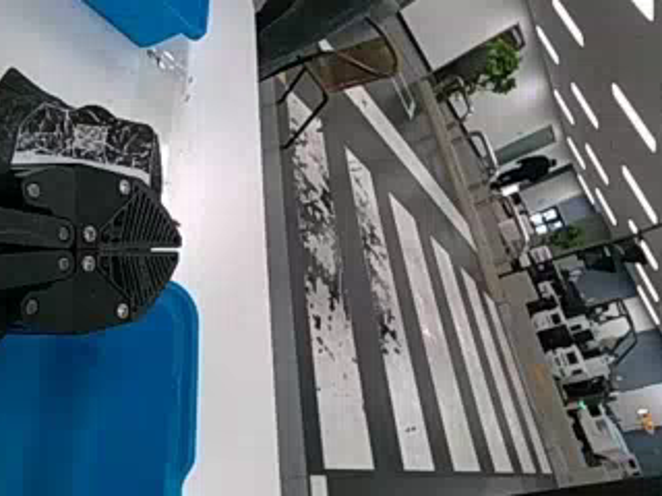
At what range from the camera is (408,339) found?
2.97 m

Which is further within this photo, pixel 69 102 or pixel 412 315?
pixel 412 315

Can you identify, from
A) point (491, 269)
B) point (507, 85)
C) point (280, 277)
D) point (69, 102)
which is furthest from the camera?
point (507, 85)

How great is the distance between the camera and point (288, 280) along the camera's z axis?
2015mm

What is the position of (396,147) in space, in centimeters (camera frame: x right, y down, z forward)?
(70.7, -109.4, 491.3)

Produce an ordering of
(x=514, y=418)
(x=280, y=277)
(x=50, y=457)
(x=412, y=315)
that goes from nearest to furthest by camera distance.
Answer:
(x=50, y=457) < (x=280, y=277) < (x=412, y=315) < (x=514, y=418)

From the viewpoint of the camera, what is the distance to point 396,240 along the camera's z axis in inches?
140.64

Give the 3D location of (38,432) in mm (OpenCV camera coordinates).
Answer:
(-181, 114, 271)

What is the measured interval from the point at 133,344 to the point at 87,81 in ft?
0.89

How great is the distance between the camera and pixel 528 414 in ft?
17.48

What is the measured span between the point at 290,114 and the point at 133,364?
103.45 inches

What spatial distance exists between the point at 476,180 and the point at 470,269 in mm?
2615

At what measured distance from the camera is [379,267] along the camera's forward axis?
3.04 m

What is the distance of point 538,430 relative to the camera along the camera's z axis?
555.7 cm

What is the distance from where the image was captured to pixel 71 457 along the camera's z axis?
0.907 feet

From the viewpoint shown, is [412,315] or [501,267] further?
[501,267]

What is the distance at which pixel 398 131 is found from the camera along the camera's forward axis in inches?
213.21

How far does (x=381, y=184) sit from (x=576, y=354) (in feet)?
20.42

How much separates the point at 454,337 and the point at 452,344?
0.416 feet

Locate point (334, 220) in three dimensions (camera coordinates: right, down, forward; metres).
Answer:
(0.017, -0.168, 2.719)

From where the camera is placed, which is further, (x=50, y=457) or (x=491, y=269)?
(x=491, y=269)

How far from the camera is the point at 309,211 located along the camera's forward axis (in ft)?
8.08

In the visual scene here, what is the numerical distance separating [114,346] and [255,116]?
455 millimetres
